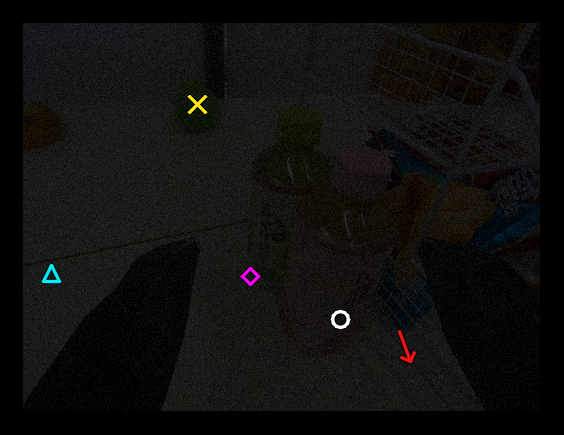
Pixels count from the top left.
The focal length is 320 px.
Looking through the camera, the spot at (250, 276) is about 28.4cm away.
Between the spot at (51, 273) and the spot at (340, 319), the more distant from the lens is the spot at (51, 273).
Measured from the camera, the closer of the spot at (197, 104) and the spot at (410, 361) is the spot at (410, 361).
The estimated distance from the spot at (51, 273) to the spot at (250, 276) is 16.8cm.
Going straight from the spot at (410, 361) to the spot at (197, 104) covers 43.9cm.
